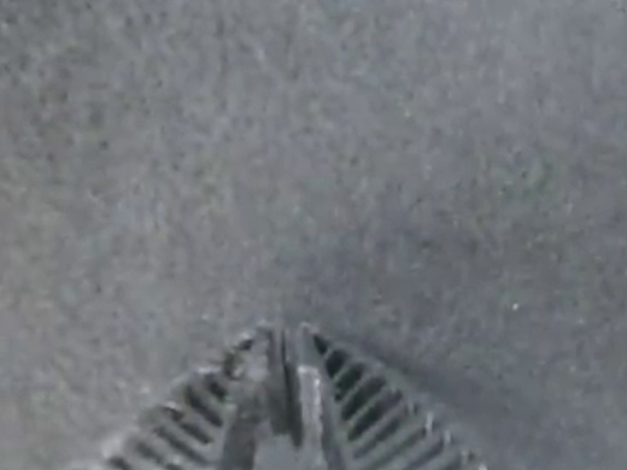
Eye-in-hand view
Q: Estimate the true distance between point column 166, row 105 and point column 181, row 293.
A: 3.0 centimeters
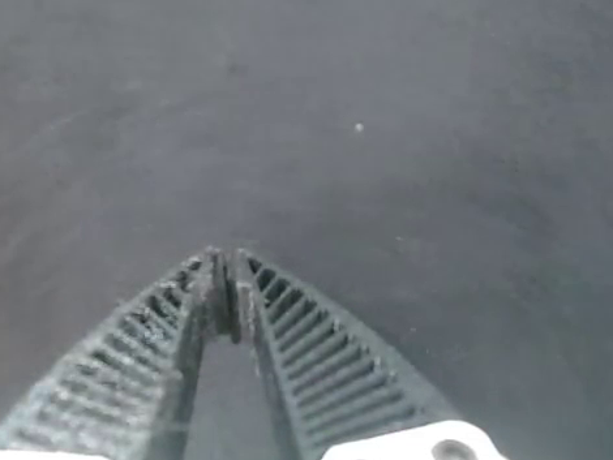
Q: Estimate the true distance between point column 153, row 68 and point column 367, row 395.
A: 10.1 centimeters
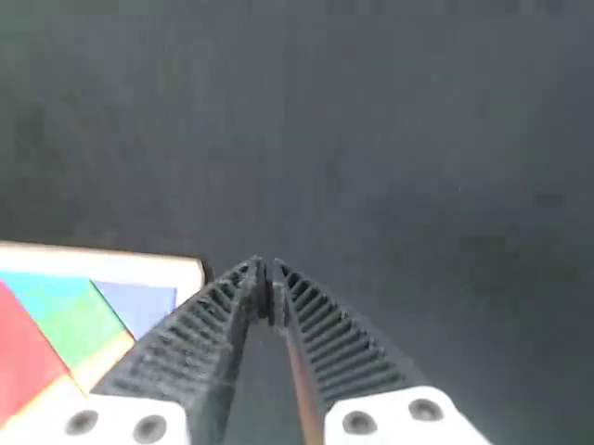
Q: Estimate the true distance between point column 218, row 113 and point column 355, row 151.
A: 7.8 centimeters
